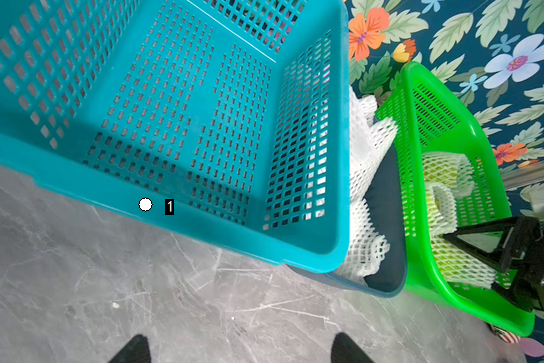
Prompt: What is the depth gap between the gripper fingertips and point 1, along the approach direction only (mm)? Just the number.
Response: 50

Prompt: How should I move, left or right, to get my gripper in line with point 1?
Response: left

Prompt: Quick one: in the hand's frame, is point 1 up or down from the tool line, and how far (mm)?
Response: 36 up

